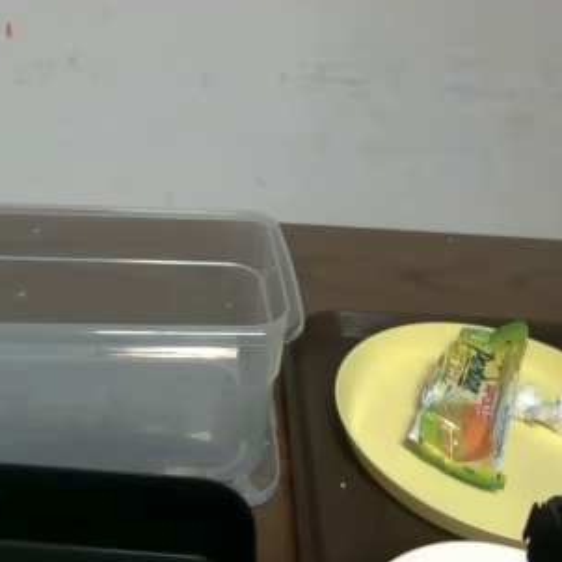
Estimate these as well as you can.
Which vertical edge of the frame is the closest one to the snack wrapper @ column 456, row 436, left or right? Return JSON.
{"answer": "right"}

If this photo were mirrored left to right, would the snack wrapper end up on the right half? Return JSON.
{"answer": "no"}

